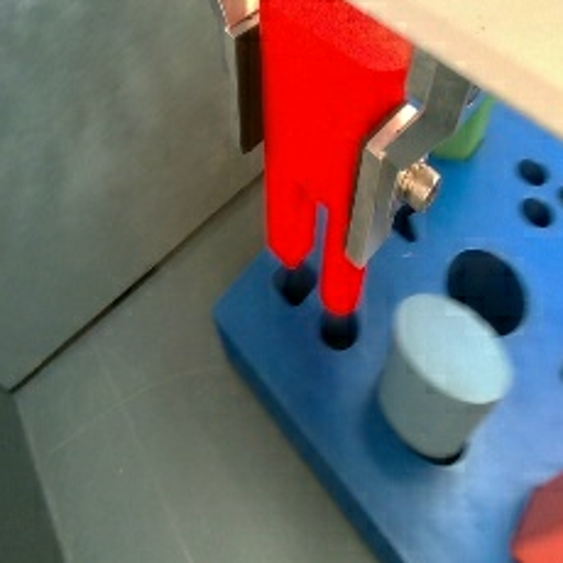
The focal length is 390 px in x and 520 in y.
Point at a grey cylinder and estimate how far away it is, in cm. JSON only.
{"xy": [446, 365], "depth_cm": 14.0}
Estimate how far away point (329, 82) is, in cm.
11.5
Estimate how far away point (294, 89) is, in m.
0.127
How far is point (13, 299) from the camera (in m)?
0.251
